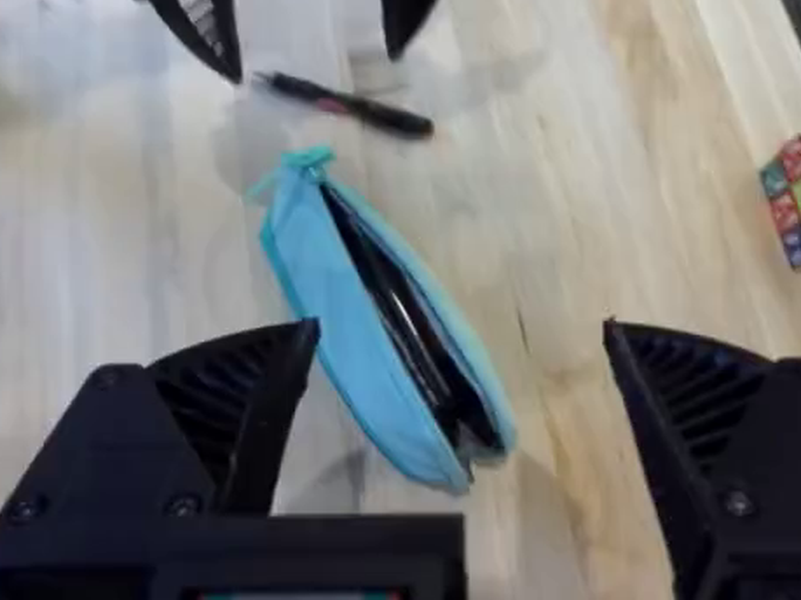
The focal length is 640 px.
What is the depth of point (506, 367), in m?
0.450
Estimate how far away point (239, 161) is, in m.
0.474
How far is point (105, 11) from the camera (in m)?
0.501
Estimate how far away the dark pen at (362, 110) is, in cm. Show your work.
True span ≈ 13.9 cm
Endpoints: (261, 79), (431, 131)
Apparent span = √((431 − 261)² + (131 − 79)²) = 178 px
Distance = focal length × true span ÷ apparent span = 640 × 13.9 ÷ 178 = 50.0 cm
